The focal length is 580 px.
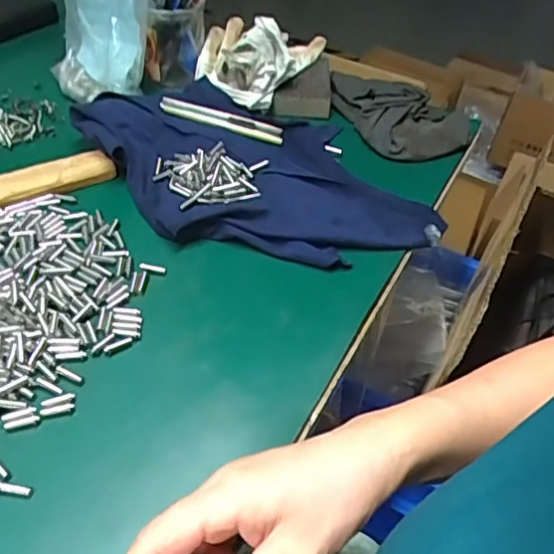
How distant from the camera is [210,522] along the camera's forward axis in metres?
0.25

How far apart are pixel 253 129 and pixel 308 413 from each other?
0.31m

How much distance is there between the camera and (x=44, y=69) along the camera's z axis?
0.66 meters

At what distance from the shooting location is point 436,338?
706 millimetres

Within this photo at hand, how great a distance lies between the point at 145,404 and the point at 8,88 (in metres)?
0.44

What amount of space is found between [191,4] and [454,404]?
1.681 feet

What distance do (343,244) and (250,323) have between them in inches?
4.80

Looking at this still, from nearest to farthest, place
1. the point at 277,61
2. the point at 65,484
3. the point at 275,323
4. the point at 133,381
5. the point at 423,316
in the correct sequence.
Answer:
the point at 65,484 < the point at 133,381 < the point at 275,323 < the point at 277,61 < the point at 423,316

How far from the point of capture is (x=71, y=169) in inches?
21.22

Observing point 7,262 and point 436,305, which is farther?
point 436,305

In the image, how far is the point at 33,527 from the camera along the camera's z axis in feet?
1.07

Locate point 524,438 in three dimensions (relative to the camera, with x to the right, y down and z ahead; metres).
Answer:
(0.107, 0.070, 0.250)

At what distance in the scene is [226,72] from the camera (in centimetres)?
64.8

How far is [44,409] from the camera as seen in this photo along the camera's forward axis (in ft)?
1.24

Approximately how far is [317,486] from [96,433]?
17.2cm

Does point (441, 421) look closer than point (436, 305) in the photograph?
Yes

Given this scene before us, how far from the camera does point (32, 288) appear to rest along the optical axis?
440 millimetres

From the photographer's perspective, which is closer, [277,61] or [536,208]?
[277,61]

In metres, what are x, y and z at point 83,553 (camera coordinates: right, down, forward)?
(-0.107, 0.153, 0.321)

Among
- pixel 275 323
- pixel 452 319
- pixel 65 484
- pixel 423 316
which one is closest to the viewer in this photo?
pixel 65 484

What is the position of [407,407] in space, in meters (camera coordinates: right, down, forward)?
(0.070, 0.070, 0.313)

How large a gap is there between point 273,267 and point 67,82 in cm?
35.1

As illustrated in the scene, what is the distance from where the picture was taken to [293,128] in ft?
1.97
